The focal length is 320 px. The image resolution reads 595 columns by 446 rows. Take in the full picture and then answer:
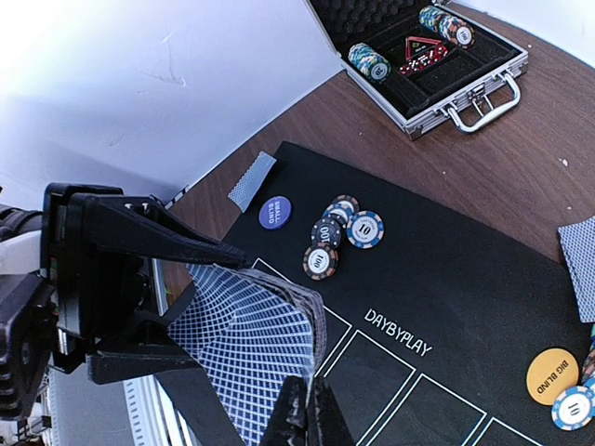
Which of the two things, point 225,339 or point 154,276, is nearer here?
point 225,339

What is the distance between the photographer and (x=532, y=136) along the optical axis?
0.282 metres

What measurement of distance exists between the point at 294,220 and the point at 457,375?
0.825ft

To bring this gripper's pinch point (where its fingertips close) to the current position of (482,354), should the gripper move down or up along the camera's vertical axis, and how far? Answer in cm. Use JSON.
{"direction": "down", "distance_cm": 5.9}

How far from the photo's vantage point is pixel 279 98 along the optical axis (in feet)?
1.799

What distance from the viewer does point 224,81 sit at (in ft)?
1.624

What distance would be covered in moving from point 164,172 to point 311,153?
1.100ft

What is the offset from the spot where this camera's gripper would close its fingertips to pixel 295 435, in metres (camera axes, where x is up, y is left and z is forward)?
(0.005, 0.003, -0.031)

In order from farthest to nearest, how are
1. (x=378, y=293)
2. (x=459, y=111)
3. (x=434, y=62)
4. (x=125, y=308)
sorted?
(x=434, y=62) → (x=459, y=111) → (x=378, y=293) → (x=125, y=308)

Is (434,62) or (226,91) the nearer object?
(434,62)

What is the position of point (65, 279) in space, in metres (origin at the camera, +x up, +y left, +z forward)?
(-0.027, 0.108, 0.115)

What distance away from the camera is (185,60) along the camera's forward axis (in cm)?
44.6

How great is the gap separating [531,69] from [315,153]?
327mm

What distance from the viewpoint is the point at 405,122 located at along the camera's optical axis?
335mm

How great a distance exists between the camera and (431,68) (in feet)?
1.241

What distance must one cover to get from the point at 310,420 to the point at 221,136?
56.5cm

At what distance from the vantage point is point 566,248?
0.215 m

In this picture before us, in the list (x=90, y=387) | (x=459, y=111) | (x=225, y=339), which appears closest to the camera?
(x=225, y=339)

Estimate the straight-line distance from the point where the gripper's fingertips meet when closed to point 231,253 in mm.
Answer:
78

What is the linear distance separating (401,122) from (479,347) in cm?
25.8

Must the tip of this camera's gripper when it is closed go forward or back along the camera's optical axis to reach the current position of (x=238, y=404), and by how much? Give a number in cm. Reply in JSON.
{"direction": "forward", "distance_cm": 1.9}

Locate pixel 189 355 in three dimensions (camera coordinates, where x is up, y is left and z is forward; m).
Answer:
(-0.067, 0.056, 0.141)

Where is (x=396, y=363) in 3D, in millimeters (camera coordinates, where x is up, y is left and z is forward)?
(-129, -85, 255)

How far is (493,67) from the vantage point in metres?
0.305

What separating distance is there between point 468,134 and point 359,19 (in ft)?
0.855

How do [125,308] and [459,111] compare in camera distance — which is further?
[459,111]

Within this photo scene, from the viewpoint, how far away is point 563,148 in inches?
10.09
